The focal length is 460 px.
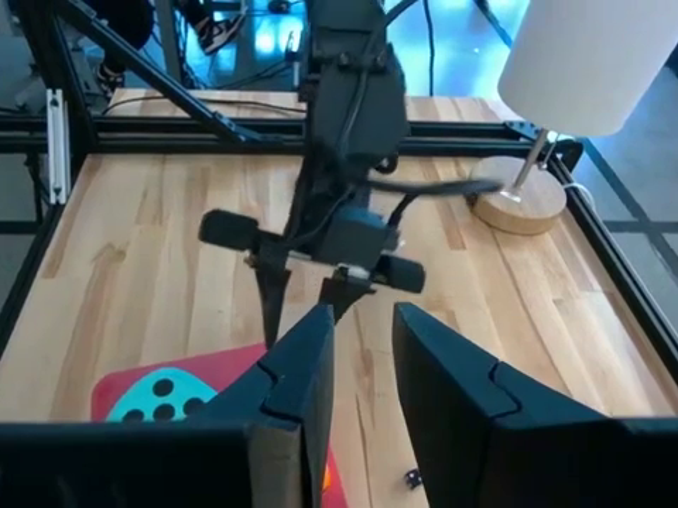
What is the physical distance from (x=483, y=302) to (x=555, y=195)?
22.4 cm

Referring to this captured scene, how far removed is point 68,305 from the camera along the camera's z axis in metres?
0.51

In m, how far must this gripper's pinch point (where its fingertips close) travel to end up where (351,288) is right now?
0.26

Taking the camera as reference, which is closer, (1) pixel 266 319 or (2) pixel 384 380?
(1) pixel 266 319

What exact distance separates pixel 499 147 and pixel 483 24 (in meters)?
3.06

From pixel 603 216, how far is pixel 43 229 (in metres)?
2.15

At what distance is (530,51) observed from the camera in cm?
51.2

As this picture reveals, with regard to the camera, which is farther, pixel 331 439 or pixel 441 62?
pixel 441 62

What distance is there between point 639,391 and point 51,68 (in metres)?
0.81

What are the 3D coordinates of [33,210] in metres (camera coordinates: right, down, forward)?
(-1.182, -0.166, 1.736)

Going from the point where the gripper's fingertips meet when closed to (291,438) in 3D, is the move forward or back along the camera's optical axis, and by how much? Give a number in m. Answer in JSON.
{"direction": "back", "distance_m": 0.055}

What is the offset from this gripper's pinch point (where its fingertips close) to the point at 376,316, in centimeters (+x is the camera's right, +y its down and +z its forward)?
(3.6, 5.5, 43.1)

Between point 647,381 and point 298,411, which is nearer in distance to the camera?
point 298,411

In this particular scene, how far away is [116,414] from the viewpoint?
0.36 m

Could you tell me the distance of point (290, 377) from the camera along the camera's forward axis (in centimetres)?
6.9

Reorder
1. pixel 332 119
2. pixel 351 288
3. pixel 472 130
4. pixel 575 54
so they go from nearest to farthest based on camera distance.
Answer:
pixel 332 119 < pixel 351 288 < pixel 575 54 < pixel 472 130

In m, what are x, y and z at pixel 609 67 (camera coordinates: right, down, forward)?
(0.282, -0.195, 0.482)

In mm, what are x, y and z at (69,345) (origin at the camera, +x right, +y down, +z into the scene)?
(-285, 97, 477)

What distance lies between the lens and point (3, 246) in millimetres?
1613

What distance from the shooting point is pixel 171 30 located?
164.0 centimetres

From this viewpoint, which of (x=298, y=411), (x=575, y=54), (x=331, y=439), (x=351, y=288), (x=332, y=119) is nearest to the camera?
(x=298, y=411)

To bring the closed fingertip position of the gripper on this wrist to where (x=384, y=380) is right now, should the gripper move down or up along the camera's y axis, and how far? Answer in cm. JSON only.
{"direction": "down", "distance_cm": 11.5}

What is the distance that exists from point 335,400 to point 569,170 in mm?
577

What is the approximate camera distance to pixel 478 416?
61 mm

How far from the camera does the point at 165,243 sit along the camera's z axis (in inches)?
22.90

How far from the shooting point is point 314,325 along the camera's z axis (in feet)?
0.30

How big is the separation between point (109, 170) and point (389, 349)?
0.48 meters
